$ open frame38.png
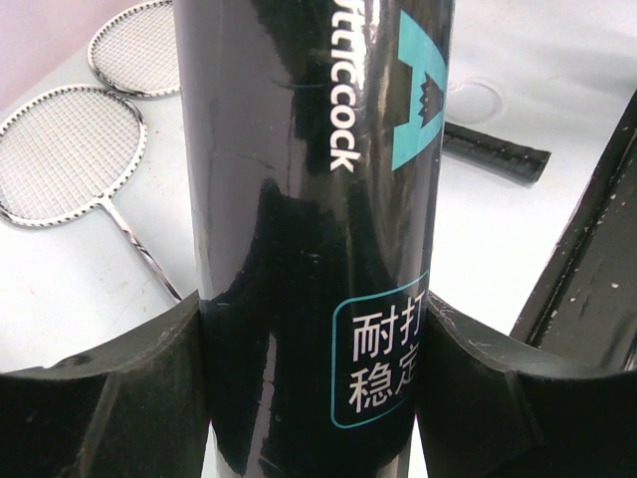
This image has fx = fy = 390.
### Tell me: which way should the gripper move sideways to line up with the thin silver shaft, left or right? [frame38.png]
left

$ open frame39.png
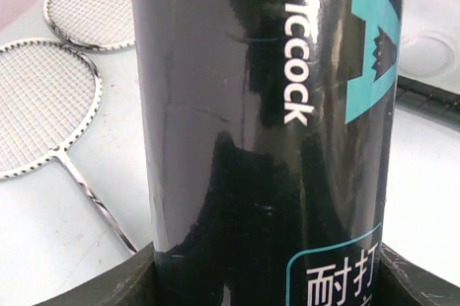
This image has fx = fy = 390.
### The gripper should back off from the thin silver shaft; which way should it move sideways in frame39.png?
right

